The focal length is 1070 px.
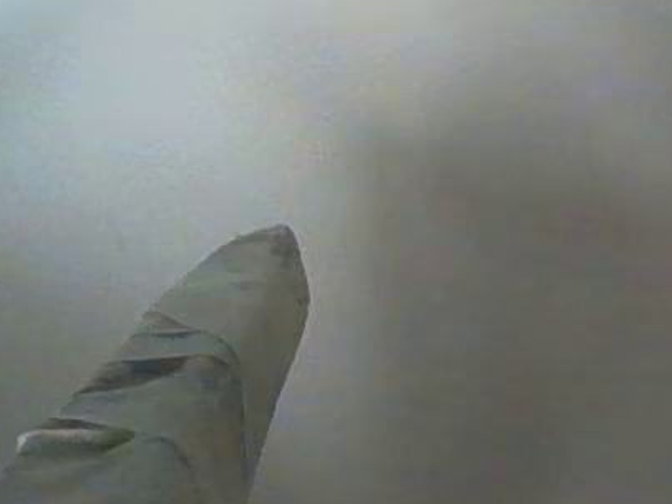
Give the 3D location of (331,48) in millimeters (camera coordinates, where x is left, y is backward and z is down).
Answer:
(0, -154, -28)

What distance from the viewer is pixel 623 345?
0.136 meters

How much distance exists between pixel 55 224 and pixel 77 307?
0.011 m

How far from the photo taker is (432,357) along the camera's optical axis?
0.492ft

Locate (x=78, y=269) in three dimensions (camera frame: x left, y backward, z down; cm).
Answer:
(3.2, -15.1, 0.3)

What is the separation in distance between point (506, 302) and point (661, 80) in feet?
0.122

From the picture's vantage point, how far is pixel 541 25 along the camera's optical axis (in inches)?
5.54

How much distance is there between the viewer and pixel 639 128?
0.441 ft

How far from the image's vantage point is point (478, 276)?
150mm

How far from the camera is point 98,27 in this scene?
0.488ft

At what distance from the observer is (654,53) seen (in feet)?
0.427

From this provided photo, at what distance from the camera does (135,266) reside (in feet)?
0.505

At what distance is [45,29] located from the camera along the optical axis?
0.146 m

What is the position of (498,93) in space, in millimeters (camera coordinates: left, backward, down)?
(-22, -148, -22)

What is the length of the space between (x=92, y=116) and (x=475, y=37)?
5.1cm
